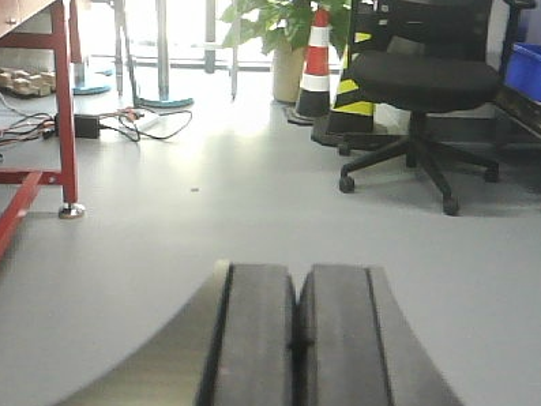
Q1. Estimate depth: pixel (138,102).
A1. The scene depth at pixel (138,102) is 3.02 metres.

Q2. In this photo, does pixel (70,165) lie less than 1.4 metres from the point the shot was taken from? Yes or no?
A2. No.

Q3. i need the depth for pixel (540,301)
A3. Relative to the camera, pixel (540,301) sits at a depth of 1.80 metres.

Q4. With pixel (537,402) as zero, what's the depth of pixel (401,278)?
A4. Pixel (401,278) sits deeper in the scene than pixel (537,402), by 0.44 metres.

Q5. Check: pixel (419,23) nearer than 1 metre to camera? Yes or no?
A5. No.

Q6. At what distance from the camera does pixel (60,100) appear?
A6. From where the picture was taken, pixel (60,100) is about 1.99 metres away.

